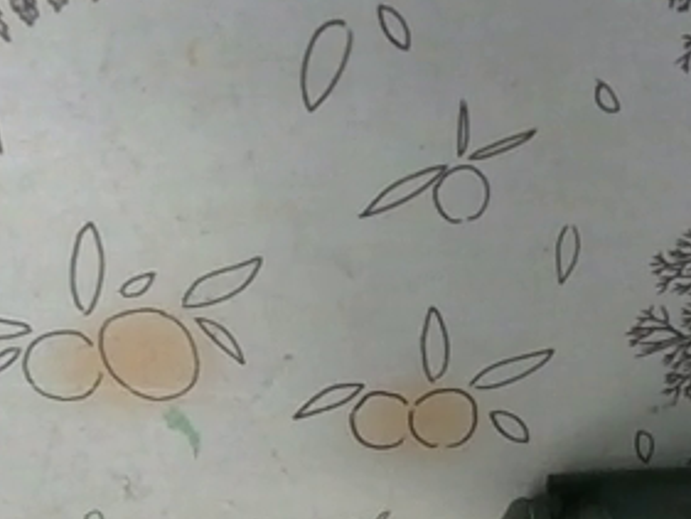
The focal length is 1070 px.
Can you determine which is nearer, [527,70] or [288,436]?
[527,70]

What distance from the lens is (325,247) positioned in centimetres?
12.6

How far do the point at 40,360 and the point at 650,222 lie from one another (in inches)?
2.89

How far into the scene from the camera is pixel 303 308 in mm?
130

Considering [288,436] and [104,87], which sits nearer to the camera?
[104,87]

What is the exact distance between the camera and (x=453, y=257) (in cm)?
12.7

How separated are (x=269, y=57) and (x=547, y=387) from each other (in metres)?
0.053

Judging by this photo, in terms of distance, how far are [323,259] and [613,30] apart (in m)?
0.042

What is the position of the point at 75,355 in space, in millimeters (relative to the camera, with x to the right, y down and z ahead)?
(-31, 12, 132)

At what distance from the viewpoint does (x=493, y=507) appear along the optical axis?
0.477ft

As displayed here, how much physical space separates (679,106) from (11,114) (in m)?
0.071

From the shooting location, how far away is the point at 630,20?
114mm

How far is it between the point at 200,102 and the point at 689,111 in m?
0.053

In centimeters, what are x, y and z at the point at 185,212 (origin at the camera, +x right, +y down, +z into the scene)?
(-1.7, -0.5, 12.4)

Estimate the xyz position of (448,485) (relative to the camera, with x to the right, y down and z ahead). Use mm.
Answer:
(14, 31, 143)

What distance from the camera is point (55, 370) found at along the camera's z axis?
0.438 feet

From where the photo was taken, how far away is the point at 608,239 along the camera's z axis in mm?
126

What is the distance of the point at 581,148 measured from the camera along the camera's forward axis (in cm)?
12.0

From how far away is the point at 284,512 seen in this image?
14.4 centimetres
